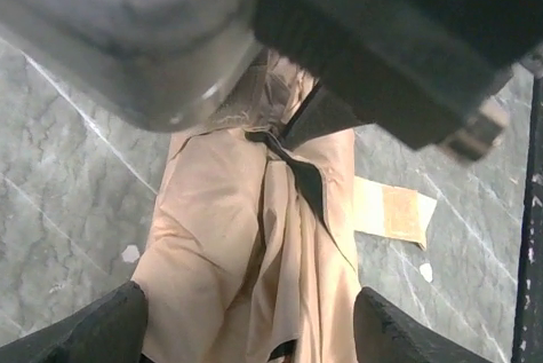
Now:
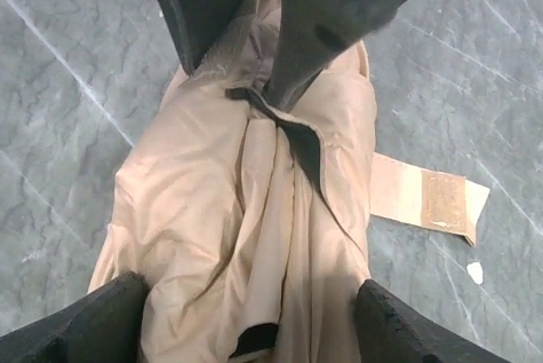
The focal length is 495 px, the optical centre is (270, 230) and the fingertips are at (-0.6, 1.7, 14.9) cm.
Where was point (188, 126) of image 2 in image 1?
[219, 165]
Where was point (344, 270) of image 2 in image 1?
[344, 285]
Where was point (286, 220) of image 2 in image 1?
[297, 245]
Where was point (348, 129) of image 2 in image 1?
[338, 165]
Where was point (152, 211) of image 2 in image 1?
[192, 242]
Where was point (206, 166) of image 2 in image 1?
[236, 201]
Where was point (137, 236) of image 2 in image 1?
[176, 265]
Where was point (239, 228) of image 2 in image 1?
[263, 255]
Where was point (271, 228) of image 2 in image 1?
[289, 253]
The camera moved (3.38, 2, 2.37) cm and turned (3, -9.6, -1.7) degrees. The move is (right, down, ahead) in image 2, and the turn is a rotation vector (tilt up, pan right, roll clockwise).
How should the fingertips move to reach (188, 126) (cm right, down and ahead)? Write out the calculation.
In image 1: (219, 165)
Lens distortion: small
With the camera's turn undone = (219, 165) rotated by (-3, 9.6, 1.7) degrees = (304, 191)
Shift in x = 304 − 188 = 116 px
Pixels from centre = 304 − 270 = 34 px
Depth = (focal length × move right − pixels from centre × move ahead) ÷ shift = (495 × 3.38 − 34 × 2.37) ÷ 116 = (1673.1 − 80.58) ÷ 116 = 1592.52 ÷ 116 = 13.7 cm
Right of the camera = (x − centre x) × depth ÷ focal length = (188 − 270) × 13.7 ÷ 495 = -2.3 cm
Down from the camera = (y − centre y) × depth ÷ focal length = (126 − 230) × 13.7 ÷ 495 = -2.9 cm
Offset = (right, down, depth) − fingertips = (-2.3, -2.9, 13.7) − (-0.6, 1.7, 14.9) = (-1.7, -4.6, -1.2) cm
Would closing now pinch that exact spot? no
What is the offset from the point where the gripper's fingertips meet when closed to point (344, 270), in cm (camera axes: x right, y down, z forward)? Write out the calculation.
In image 1: (344, 285)
Lens distortion: small
With the camera's turn undone = (344, 285) rotated by (-3, 9.6, 1.7) degrees = (431, 318)
Shift in x = 431 − 344 = 87 px
Pixels from centre = 431 − 270 = 161 px
Depth = (focal length × move right − pixels from centre × move ahead) ÷ shift = (495 × 3.38 − 161 × 2.37) ÷ 87 = (1673.1 − 381.57) ÷ 87 = 1291.53 ÷ 87 = 14.8 cm
Right of the camera = (x − centre x) × depth ÷ focal length = (344 − 270) × 14.8 ÷ 495 = 2.2 cm
Down from the camera = (y − centre y) × depth ÷ focal length = (270 − 230) × 14.8 ÷ 495 = 1.2 cm
Offset = (right, down, depth) − fingertips = (2.2, 1.2, 14.8) − (-0.6, 1.7, 14.9) = (2.8, -0.5, -0.1) cm
Would closing now pinch that exact spot? maybe
